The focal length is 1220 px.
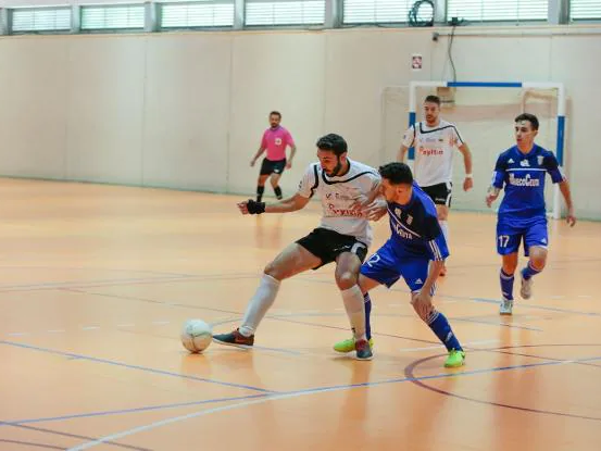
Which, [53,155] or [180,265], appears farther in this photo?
[53,155]

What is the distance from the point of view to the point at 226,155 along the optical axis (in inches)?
1254

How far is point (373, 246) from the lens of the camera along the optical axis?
1882 centimetres

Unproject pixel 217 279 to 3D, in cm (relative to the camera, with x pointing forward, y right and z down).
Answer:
(1429, -97, 64)

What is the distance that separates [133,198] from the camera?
1148 inches

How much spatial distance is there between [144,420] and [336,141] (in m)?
3.23

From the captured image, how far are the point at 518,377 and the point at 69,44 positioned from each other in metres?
28.7

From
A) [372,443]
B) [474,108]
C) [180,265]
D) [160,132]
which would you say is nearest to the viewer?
[372,443]

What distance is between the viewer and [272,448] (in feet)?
21.4

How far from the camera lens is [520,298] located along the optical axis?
44.0 ft

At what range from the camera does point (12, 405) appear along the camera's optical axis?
7.45 m

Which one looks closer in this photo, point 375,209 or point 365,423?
point 365,423

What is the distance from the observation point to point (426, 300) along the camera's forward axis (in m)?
8.96

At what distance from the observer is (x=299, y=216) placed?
2511cm

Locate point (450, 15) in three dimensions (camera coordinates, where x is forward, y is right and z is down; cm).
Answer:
(2785, 343, -480)

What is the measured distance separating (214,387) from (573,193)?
19.3 meters

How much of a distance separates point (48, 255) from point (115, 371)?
26.6 feet

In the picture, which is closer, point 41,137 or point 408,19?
point 408,19

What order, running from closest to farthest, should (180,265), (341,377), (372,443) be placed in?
(372,443) → (341,377) → (180,265)

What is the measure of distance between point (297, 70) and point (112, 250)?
548 inches

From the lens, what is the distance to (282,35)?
100ft

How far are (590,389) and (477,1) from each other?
66.2ft

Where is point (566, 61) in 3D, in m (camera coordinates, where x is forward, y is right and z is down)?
(26.04, 5.70, -3.51)
